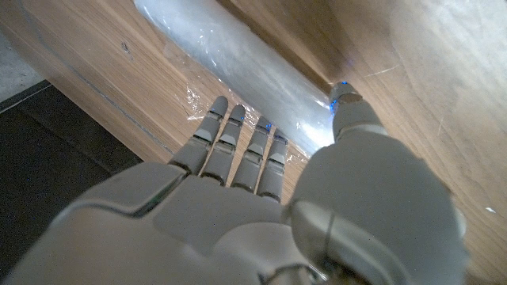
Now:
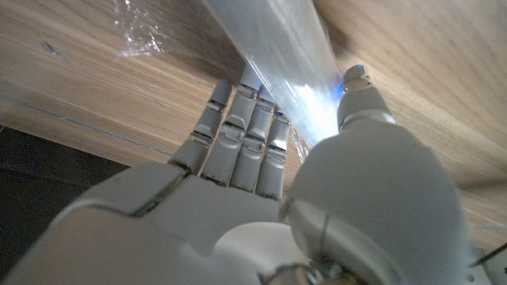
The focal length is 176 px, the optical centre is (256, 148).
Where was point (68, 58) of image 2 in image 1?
[134, 57]
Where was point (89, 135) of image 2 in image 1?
[116, 116]
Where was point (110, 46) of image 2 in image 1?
[169, 61]
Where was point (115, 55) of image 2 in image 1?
[169, 68]
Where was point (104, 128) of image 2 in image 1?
[132, 115]
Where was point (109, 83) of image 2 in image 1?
[155, 84]
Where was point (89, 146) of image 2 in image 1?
[111, 125]
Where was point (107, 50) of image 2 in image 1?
[165, 63]
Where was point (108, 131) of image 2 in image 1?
[134, 119]
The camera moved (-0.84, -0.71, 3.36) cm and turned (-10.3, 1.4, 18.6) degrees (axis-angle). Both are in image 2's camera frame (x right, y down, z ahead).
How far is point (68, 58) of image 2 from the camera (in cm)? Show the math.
In image 1: (134, 57)
Lens distortion: small, but non-square pixels can throw off triangulation
Depth ≈ 20.8 cm
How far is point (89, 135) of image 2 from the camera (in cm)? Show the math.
In image 1: (116, 116)
Lens distortion: small
Without the rotation = (116, 116) rotated by (10.3, -1.4, -18.6) degrees = (97, 132)
Shift in x = 97 − 89 = 8 px, too small to triangulate
Depth ≈ 42.2 cm
